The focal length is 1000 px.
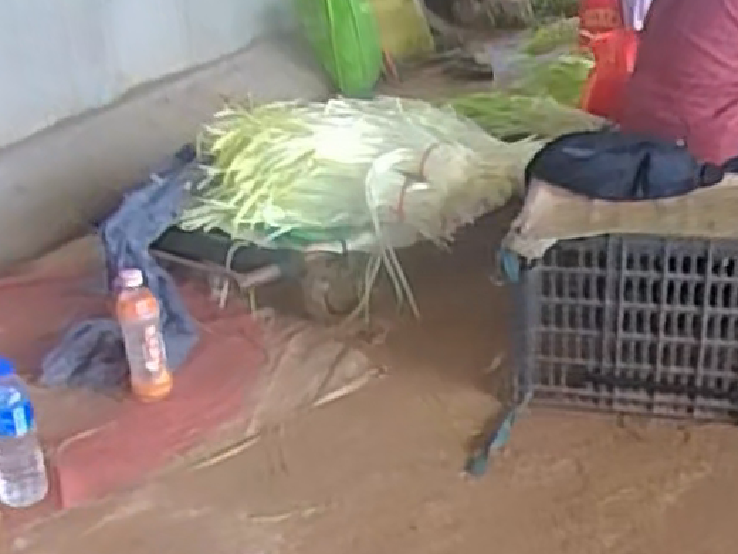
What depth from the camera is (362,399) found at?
167.5cm

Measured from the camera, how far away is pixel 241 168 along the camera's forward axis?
6.390ft

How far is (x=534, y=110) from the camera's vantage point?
2.495m

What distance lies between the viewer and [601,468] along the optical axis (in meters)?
1.433

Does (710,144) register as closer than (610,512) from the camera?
No

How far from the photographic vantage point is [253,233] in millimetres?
1905

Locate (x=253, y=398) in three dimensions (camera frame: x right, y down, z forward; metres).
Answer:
(-0.192, 0.202, 1.674)

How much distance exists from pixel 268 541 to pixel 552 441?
46.1 cm

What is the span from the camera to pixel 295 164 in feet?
6.319

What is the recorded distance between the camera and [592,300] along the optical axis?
1.536 m

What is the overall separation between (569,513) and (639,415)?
0.966 ft

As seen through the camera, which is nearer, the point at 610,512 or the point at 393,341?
the point at 610,512

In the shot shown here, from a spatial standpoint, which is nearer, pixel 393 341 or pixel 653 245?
pixel 653 245

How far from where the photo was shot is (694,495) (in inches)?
53.61

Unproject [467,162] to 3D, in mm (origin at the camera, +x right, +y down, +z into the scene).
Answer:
(183, -212, 1851)

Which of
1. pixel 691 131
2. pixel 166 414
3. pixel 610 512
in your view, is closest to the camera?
pixel 610 512

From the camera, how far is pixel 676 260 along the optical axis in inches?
57.58

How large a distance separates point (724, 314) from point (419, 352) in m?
0.542

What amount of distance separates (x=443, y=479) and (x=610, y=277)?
0.396 meters

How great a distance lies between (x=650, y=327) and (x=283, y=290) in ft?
2.374

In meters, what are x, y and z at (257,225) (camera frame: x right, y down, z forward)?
(-0.210, -0.098, 1.899)

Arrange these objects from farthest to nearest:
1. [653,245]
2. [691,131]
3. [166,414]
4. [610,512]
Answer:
[691,131] → [166,414] → [653,245] → [610,512]

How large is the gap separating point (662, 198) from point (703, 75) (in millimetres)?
308
